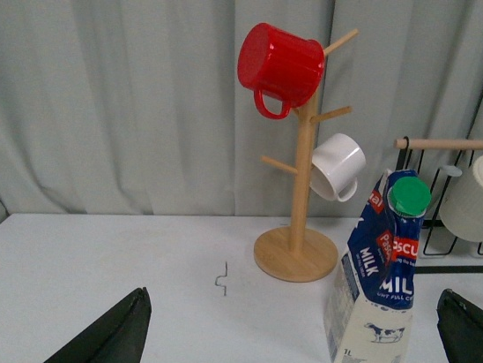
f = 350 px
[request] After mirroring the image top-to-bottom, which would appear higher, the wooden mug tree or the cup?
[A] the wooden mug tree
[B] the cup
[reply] A
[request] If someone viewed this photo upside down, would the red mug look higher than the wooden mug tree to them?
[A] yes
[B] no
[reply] B
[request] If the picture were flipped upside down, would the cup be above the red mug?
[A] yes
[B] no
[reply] A
